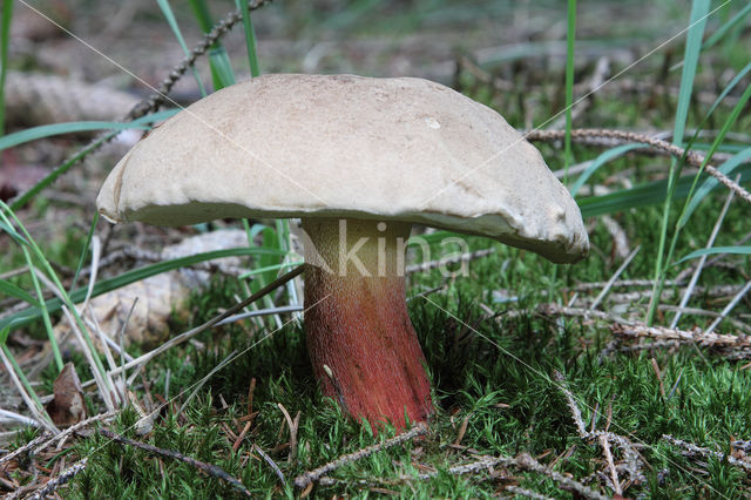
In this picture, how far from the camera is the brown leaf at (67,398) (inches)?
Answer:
10.2 in
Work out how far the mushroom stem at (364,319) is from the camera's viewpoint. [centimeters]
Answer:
23.4 cm
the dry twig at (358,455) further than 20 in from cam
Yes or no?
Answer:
no
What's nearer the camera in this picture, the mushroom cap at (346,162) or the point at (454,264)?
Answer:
the mushroom cap at (346,162)
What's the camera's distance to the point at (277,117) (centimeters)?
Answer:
20.2 cm
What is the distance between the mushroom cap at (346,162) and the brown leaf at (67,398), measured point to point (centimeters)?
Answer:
12.4 cm
